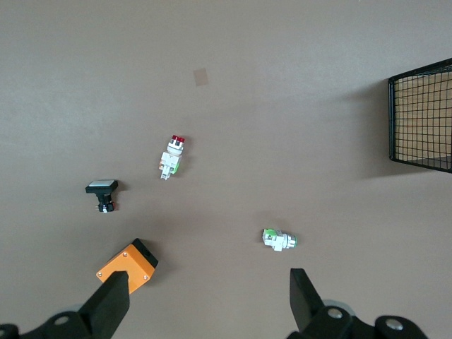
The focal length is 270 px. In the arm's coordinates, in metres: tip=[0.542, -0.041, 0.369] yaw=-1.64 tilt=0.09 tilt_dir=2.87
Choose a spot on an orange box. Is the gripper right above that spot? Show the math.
Orange box: at (135, 259)
Going straight down, the gripper lands at: (226, 169)
Offset right in the picture ≈ -0.173 m
Offset up in the picture ≈ -0.157 m
Picture right, in the arm's axes = (cos(yaw), sin(yaw)) = (cos(-1.64), sin(-1.64)) = (-0.069, -0.998)
Picture up, in the arm's axes = (-sin(yaw), cos(yaw)) = (0.998, -0.069)
Move = offset right × picture right + offset up × picture up = -0.173 × (-0.069, -0.998) + (-0.157) × (0.998, -0.069) = (-0.145, 0.183) m
Target = tip + move = (0.542, -0.041) + (-0.145, 0.183) = (0.397, 0.142) m
Length of the move = √((-0.145)² + 0.183²) = 0.233 m
Lined up (within 0.02 m)? 0.233 ≥ 0.02, so no
